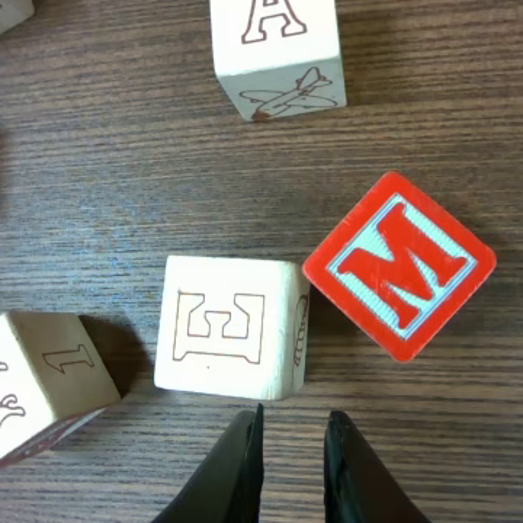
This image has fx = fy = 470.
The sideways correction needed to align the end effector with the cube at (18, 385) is sixty-five millimetres left.
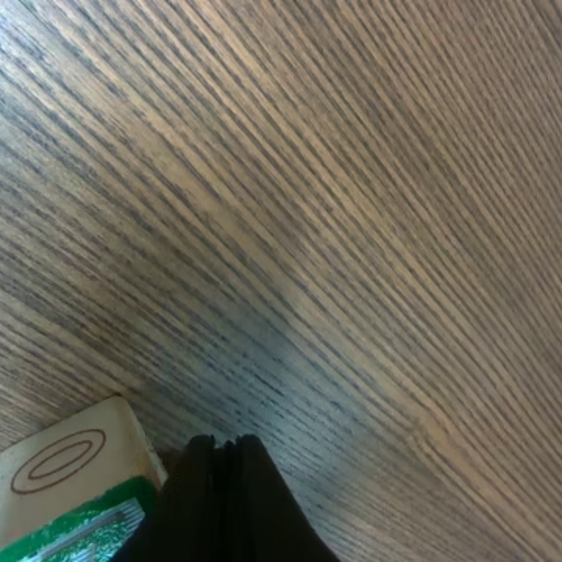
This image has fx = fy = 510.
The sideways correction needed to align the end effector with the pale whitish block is thirty-two millimetres left.
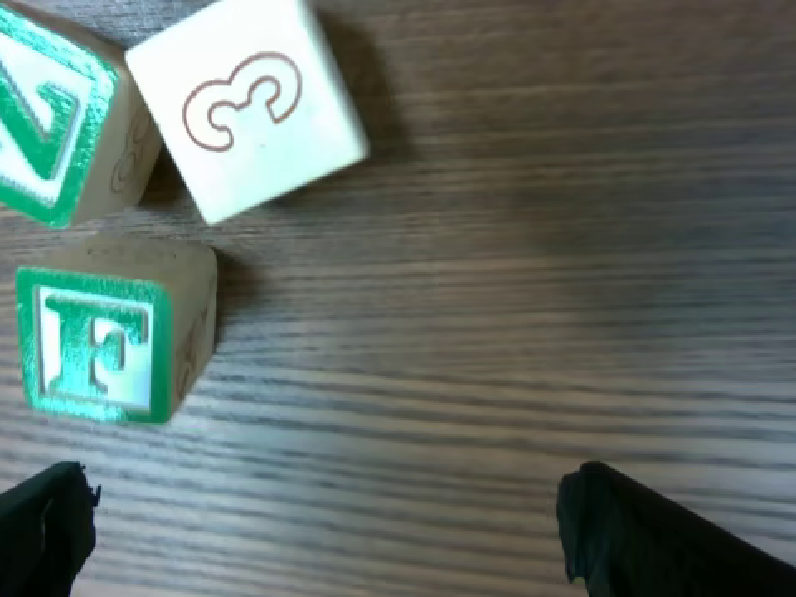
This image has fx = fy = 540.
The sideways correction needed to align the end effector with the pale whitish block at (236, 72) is fourteen millimetres left.
